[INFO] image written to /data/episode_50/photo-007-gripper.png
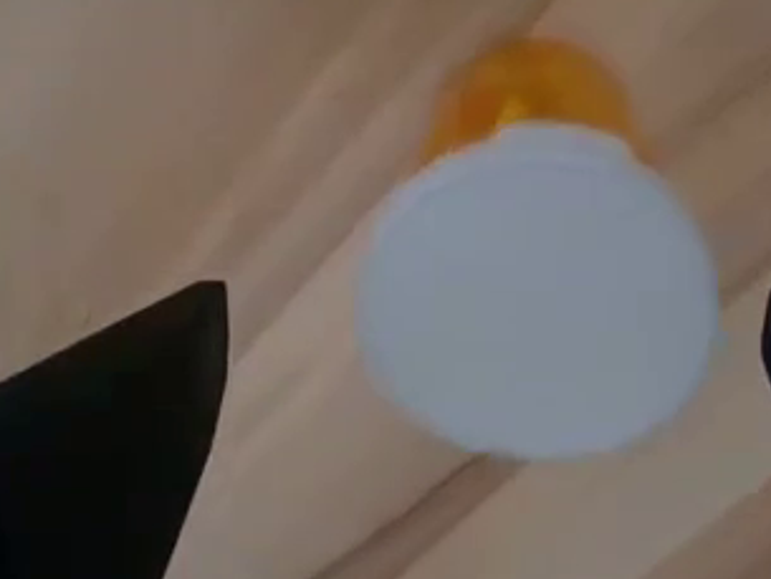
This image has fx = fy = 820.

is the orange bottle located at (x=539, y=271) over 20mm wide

Yes.

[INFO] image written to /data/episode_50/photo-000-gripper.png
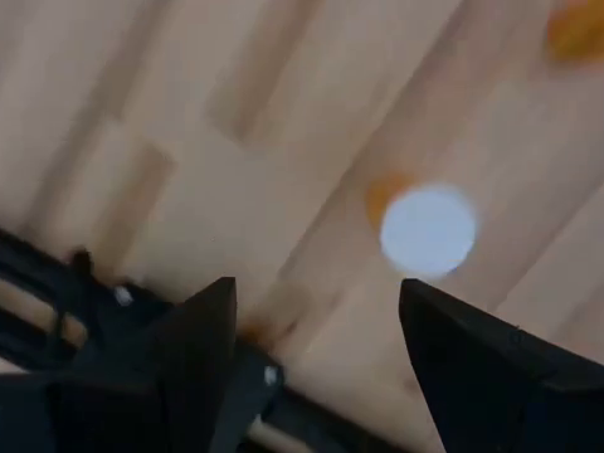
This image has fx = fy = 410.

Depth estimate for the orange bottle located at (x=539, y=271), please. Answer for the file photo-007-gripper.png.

99mm.

